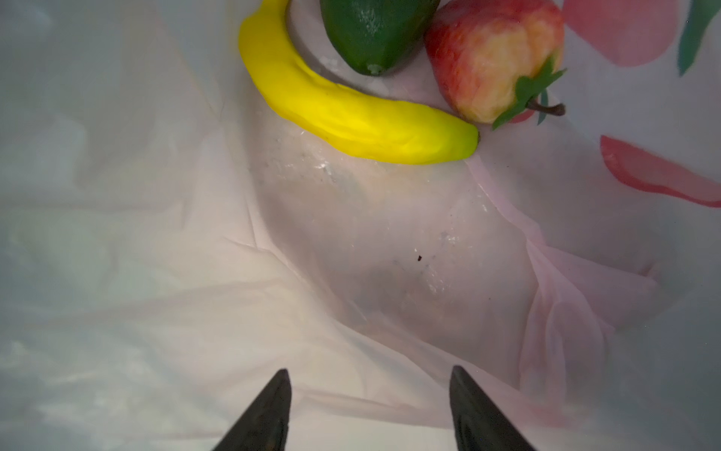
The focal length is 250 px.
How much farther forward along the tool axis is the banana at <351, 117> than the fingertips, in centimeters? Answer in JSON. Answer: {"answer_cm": 10.1}
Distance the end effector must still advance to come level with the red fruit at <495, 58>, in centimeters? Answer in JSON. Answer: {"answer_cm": 8.8}
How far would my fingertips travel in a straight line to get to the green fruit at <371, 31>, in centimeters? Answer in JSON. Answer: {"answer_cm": 15.5}
